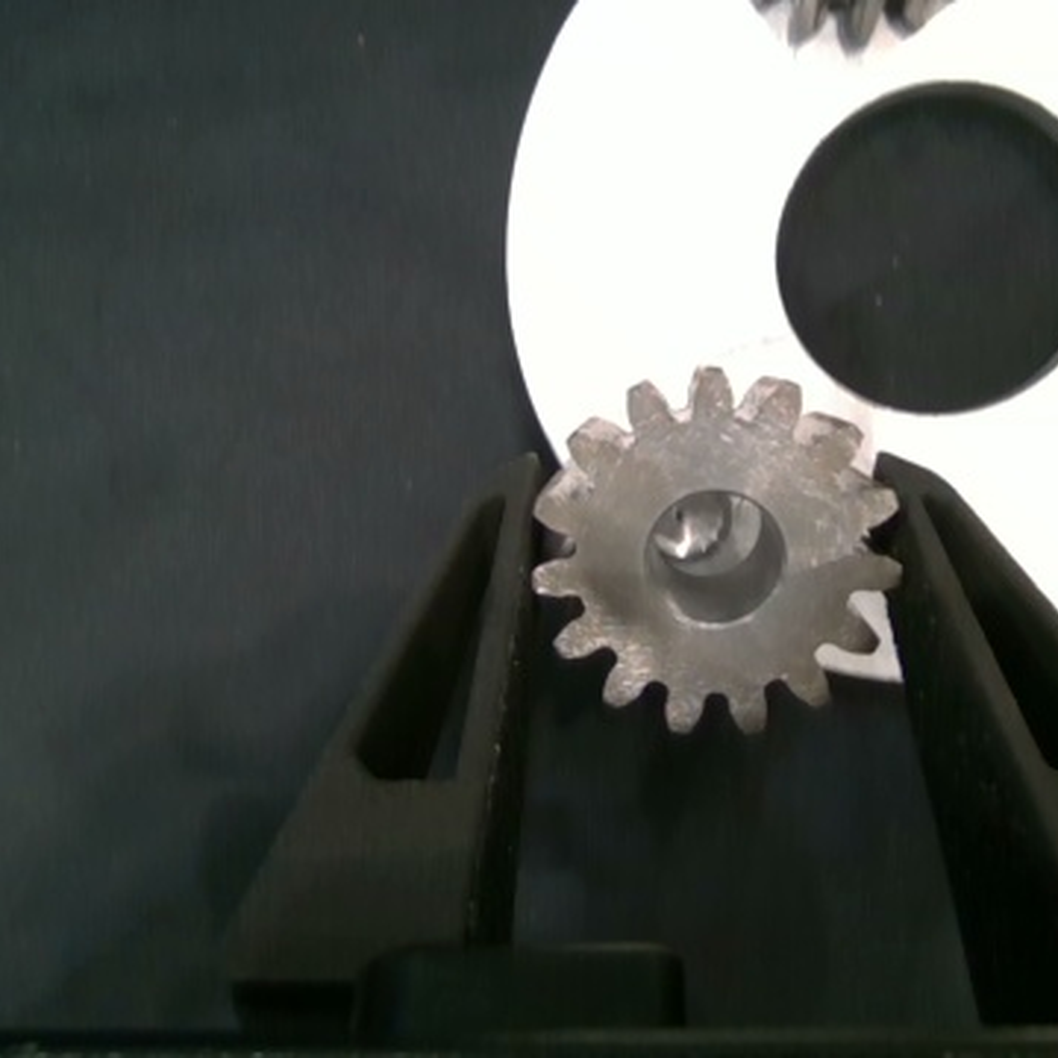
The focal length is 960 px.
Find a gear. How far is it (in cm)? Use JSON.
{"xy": [703, 545], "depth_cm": 11.7}
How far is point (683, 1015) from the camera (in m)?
0.06
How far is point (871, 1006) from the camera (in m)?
0.17
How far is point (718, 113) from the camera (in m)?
0.15
